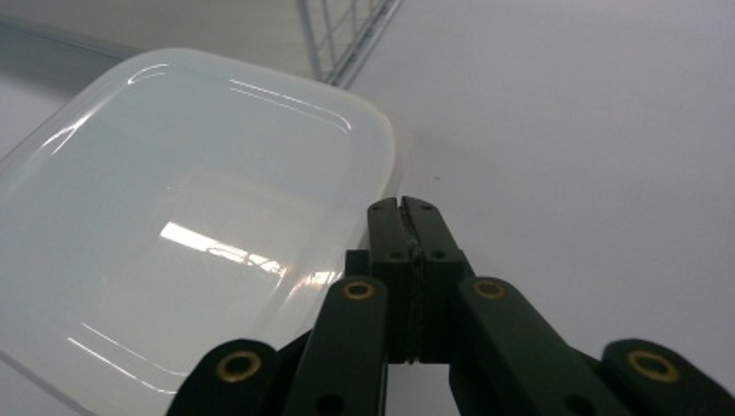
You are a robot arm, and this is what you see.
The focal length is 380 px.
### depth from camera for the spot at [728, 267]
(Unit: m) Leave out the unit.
0.155

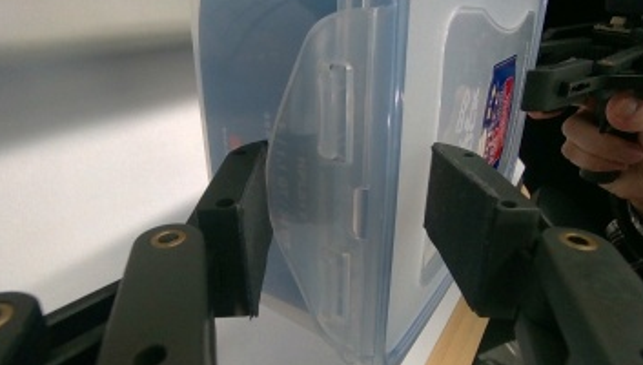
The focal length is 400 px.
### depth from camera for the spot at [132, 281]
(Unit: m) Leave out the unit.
0.065

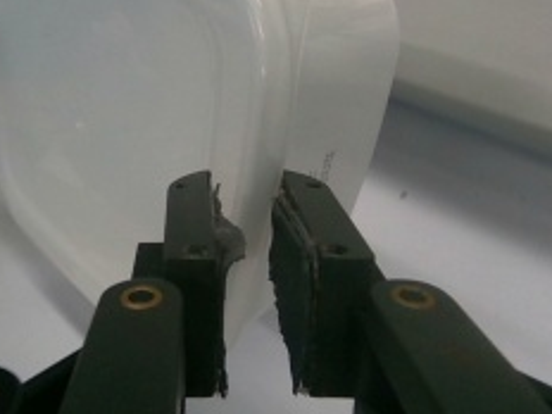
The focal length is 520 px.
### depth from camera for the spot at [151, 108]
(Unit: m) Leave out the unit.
0.128

